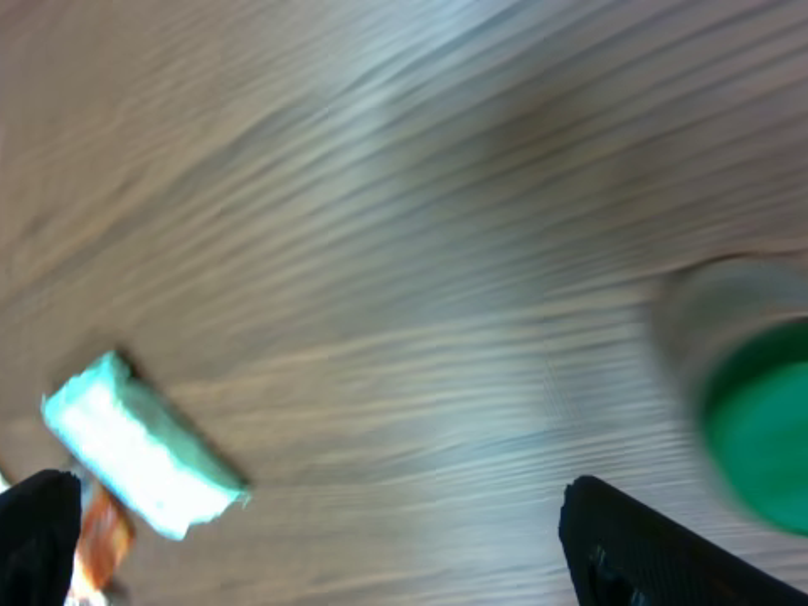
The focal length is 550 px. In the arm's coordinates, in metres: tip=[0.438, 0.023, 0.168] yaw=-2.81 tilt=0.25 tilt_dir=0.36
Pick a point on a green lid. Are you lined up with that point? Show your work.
Green lid: pixel (786, 398)
Where the gripper would land: (421, 221)
Gap right in the picture ≈ 0.112 m
Gap up in the picture ≈ -0.018 m
Picture right, in the arm's axes = (cos(yaw), sin(yaw)) = (cos(-2.81), sin(-2.81)) = (-0.946, -0.326)
Picture up, in the arm's axes = (-sin(yaw), cos(yaw)) = (0.326, -0.946)
Move = gap right * picture right + gap up * picture up = 0.112 * (-0.946, -0.326) + (-0.018) * (0.326, -0.946) = (-0.112, -0.019) m
Target = tip + move = (0.438, 0.023) + (-0.112, -0.019) = (0.326, 0.004) m
Length of the move = sqrt((-0.112)^2 + (-0.019)^2) = 0.114 m
Lined up (within 0.02 m)? 0.114 >= 0.02, so no
